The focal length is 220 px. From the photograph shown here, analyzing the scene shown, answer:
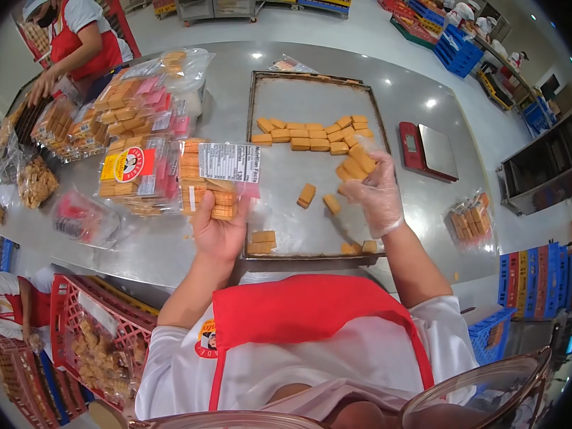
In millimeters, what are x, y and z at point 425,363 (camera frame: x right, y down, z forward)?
(144, 149, 149)

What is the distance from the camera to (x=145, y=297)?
113.1 centimetres

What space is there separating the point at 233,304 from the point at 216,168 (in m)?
0.170

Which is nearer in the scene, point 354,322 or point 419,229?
point 354,322

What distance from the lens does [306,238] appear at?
38.6 centimetres

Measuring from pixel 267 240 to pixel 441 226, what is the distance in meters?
0.456

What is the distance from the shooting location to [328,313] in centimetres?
23.5

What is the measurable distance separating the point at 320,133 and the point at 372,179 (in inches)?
7.24

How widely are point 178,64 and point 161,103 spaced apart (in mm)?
127

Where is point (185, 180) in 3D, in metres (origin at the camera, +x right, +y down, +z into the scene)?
(-0.134, -0.045, 0.270)

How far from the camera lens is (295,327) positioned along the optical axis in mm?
218

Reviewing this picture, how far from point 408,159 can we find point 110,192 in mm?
647

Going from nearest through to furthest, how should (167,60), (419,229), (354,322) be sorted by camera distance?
(354,322) < (167,60) < (419,229)

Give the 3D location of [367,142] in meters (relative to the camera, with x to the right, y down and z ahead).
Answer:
(0.115, -0.102, 0.282)

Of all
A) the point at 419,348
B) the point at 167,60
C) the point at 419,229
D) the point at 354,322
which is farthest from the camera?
the point at 419,229

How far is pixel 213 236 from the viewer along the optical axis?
0.290 meters

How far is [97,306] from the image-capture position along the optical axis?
26.36 inches

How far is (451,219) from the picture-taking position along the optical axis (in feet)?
1.562

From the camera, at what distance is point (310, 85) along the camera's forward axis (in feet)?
1.598

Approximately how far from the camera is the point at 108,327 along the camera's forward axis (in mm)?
681

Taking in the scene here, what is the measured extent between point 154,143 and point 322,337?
0.383 metres

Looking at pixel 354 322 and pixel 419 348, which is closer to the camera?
pixel 419 348

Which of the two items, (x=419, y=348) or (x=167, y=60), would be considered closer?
(x=419, y=348)
